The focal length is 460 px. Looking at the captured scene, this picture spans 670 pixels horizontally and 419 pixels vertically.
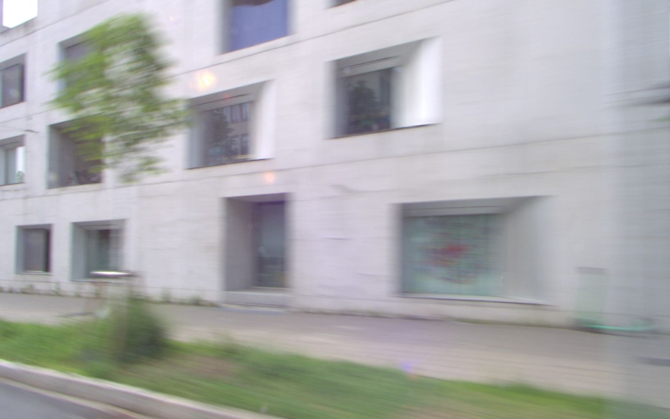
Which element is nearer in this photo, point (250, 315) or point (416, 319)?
point (416, 319)

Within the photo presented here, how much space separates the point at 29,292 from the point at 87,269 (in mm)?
2792

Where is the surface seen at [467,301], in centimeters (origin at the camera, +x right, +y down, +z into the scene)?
(285, 190, 975)

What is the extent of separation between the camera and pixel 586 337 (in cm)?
801

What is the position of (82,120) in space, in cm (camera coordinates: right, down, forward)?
(-346, -117, 633)

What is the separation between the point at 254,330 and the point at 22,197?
15.4 m

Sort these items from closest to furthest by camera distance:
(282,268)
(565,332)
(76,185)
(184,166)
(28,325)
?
(565,332) < (28,325) < (184,166) < (282,268) < (76,185)

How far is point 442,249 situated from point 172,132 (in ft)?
21.3

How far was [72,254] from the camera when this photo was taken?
17.0 m

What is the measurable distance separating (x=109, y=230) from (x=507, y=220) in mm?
16469

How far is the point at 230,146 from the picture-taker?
17.4 m

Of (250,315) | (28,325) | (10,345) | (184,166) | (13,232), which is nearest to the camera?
(10,345)

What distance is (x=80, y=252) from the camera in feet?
56.6

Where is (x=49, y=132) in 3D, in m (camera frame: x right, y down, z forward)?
(-11.34, -2.92, 18.34)

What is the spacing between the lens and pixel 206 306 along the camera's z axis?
13.2 m

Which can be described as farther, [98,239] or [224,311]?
[98,239]

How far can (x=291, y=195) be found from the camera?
1221 cm

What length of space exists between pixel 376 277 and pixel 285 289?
159 inches

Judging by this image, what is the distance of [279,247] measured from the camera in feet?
46.9

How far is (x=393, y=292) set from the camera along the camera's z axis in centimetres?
1060

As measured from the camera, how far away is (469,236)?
10532 millimetres

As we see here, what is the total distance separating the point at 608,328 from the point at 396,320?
13.6ft
